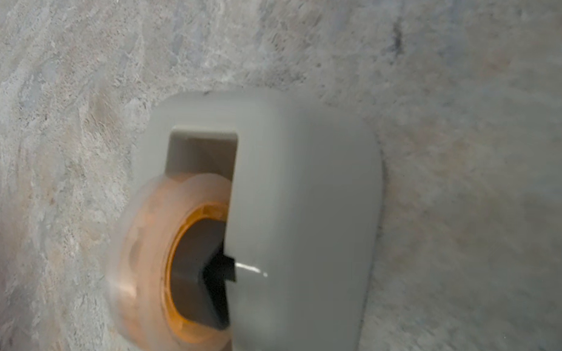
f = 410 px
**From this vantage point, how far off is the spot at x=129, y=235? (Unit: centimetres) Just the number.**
9.9

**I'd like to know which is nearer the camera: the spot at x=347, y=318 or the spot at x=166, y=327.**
spot at x=166, y=327

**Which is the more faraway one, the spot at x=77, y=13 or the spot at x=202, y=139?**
spot at x=77, y=13

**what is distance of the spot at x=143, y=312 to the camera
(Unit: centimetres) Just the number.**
9.5

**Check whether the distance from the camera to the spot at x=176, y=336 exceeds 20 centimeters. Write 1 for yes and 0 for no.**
0

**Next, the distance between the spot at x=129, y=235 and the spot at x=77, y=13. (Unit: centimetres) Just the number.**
18.6

